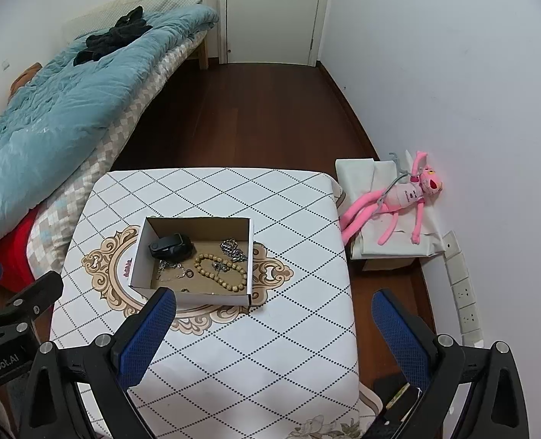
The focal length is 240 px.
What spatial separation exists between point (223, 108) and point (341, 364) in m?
1.475

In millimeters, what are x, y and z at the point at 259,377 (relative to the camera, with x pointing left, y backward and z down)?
(16, -283, 225)

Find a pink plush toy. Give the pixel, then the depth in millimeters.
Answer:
(402, 199), 716 millimeters

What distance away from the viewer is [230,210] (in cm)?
43.5

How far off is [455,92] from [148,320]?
0.889m

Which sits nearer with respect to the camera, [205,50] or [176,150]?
[176,150]

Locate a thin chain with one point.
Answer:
(170, 268)

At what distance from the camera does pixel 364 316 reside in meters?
0.738

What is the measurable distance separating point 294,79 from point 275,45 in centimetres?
44.0

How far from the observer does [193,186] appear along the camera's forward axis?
0.460 metres

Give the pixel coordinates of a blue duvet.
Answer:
[45, 115]

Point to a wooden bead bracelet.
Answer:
(220, 271)

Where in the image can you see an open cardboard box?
(246,253)

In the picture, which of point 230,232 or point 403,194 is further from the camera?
point 403,194

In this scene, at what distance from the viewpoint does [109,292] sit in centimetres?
32.6

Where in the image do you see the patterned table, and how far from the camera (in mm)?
[252,353], 303 mm

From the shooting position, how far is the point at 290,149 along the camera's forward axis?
3.906 ft

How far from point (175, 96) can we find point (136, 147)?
0.585 m

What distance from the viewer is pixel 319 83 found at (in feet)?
5.544

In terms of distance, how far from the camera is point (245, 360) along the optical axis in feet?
0.971

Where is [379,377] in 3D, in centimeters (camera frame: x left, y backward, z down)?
(-37.3, -61.5, 54.5)

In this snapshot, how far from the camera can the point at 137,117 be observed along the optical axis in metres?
0.668

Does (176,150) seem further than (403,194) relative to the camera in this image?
Yes
